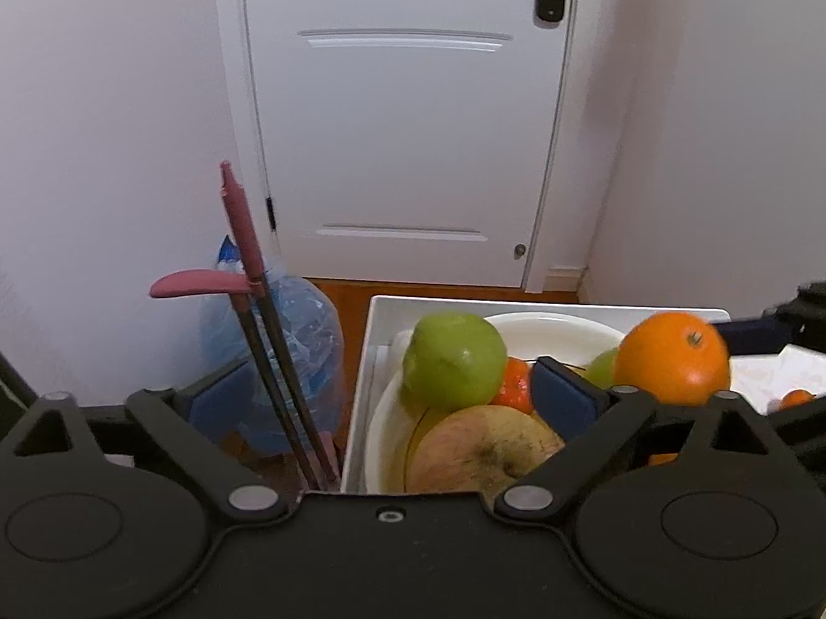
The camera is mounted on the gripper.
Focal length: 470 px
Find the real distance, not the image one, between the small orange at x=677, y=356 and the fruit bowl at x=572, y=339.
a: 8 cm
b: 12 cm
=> b
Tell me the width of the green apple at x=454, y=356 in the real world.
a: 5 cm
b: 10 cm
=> a
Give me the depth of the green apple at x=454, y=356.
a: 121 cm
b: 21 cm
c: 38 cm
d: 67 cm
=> b
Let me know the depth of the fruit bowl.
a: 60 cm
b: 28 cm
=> b
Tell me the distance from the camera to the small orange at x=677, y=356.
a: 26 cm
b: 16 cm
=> b
